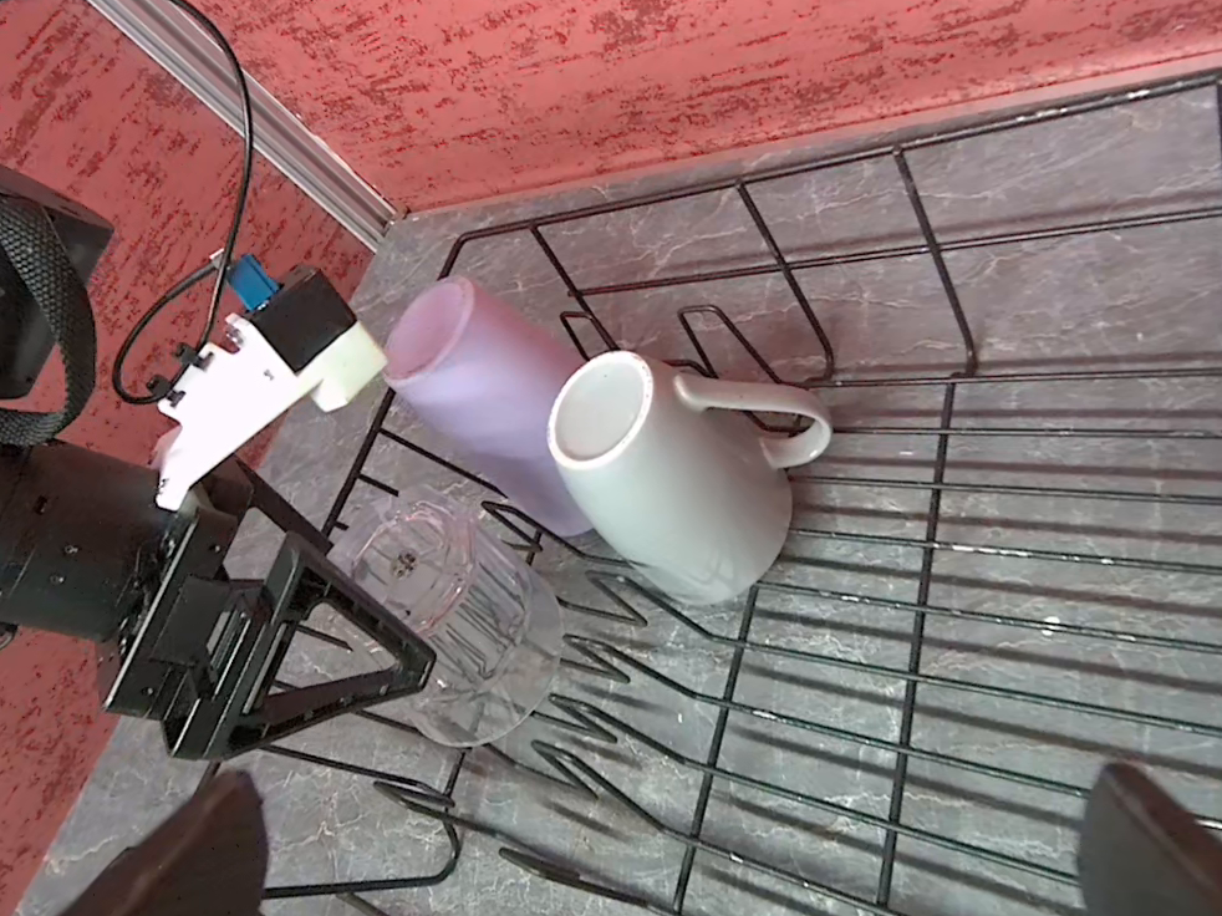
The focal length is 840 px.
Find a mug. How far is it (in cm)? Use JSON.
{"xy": [670, 468], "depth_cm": 33.5}
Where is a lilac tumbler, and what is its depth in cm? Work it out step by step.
Position in the image: (479, 370)
Edges: (463, 463), (558, 339)
Size in the image = sqrt((558 - 463)**2 + (463 - 339)**2) = 156 px
Physical size ~ 7.4 cm
Depth = focal length * physical size / size in the image = 840 * 7.4 / 156 = 39.8 cm
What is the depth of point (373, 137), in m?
0.799
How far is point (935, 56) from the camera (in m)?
0.513
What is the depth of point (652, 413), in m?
0.328
